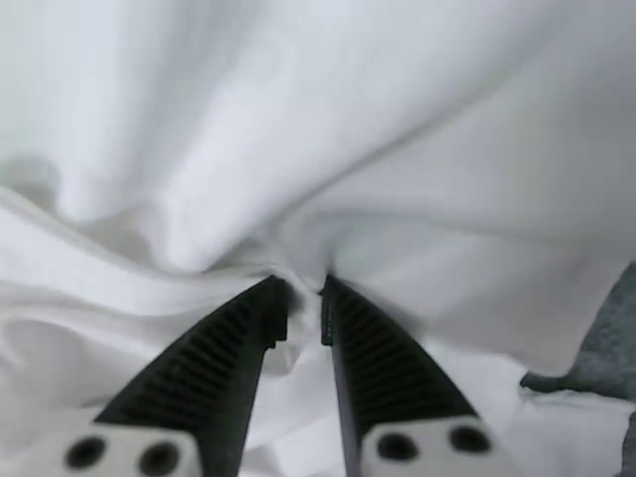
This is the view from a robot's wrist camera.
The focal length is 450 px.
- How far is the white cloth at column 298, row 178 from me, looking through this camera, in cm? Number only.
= 10.6
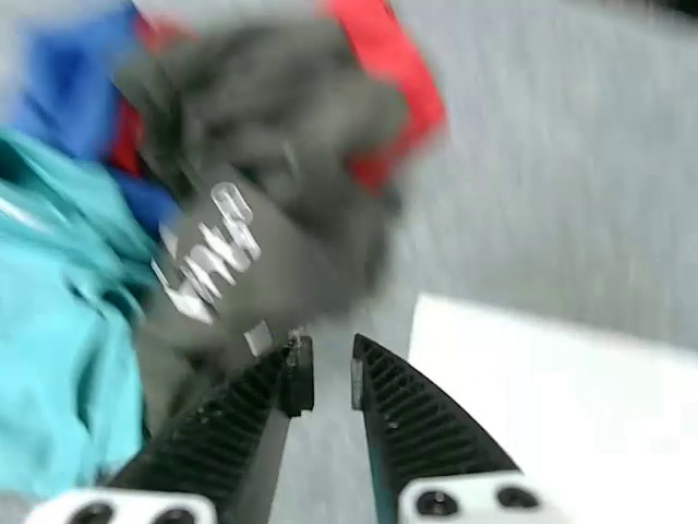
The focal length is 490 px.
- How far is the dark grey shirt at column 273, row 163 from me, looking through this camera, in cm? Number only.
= 25.1
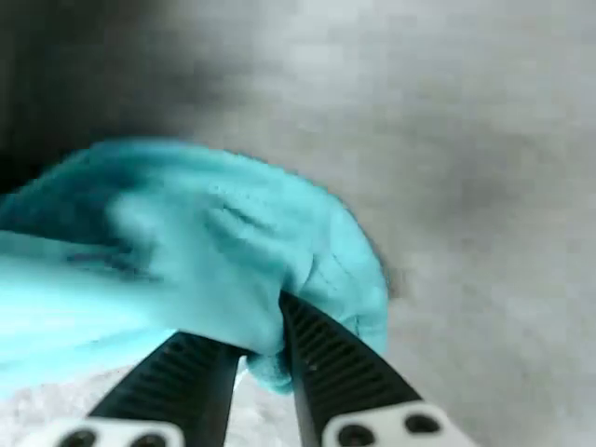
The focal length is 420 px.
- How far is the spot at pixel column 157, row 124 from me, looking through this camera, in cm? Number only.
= 11.4
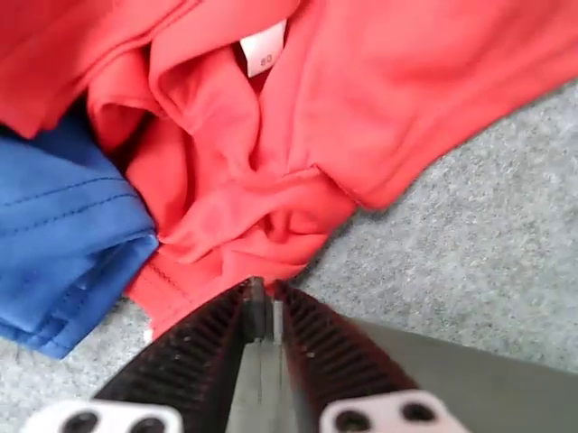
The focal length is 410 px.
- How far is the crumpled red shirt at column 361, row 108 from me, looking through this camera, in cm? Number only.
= 13.3
